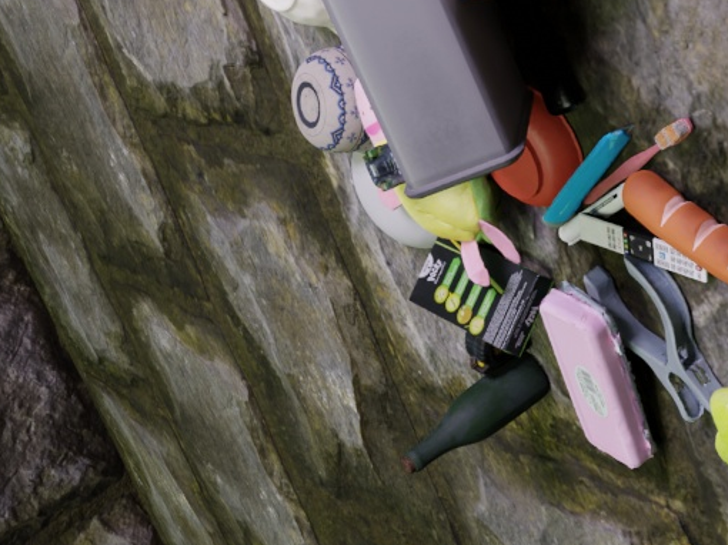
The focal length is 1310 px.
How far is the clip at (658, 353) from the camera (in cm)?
111.8
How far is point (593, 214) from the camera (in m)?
1.121
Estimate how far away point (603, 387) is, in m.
1.182
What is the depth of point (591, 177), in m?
1.101
